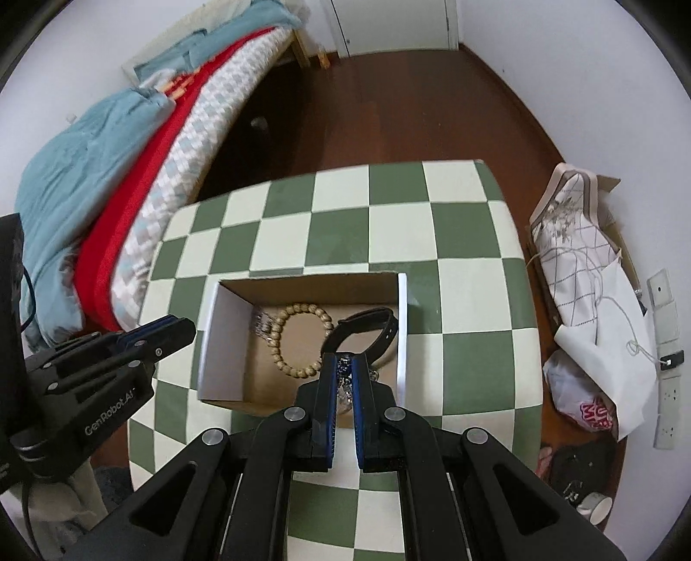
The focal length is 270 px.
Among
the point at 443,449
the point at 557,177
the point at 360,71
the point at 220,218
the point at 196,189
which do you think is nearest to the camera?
the point at 443,449

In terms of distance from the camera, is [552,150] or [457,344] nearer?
[457,344]

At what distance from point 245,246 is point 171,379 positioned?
220mm

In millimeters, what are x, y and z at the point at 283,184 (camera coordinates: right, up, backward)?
(-92, 166, -374)

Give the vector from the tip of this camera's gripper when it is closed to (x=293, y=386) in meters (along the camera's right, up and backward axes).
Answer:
(-0.053, -0.060, -0.136)

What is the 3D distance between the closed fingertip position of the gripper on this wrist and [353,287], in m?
0.12

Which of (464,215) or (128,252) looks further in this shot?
(128,252)

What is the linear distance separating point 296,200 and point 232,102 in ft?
2.13

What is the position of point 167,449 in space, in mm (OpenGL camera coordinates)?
(-251, -223, -268)

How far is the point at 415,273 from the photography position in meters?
0.28

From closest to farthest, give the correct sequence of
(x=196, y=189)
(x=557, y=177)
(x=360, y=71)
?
(x=557, y=177) < (x=196, y=189) < (x=360, y=71)

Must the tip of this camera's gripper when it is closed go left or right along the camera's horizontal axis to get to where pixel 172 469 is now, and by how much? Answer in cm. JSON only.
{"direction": "left", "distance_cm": 4.2}

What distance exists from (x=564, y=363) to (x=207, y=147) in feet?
3.54

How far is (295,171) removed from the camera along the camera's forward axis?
1.02 metres

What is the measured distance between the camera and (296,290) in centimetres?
25.5

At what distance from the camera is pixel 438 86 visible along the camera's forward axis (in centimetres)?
107.8

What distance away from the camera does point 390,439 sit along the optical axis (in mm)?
67

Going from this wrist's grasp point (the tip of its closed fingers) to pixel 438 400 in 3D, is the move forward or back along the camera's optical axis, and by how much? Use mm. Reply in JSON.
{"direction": "forward", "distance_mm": 99}

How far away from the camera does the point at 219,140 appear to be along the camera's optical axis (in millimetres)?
607

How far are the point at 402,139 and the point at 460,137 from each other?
25.4 cm

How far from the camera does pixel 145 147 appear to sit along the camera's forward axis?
53.0 cm

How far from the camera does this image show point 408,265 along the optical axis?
28.3cm

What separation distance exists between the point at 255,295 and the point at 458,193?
0.28 metres

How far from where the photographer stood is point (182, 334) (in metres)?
0.15

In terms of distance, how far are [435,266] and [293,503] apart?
303 mm

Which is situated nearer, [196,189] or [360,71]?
[196,189]

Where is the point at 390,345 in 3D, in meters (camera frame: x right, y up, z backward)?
(0.045, -0.051, -0.256)
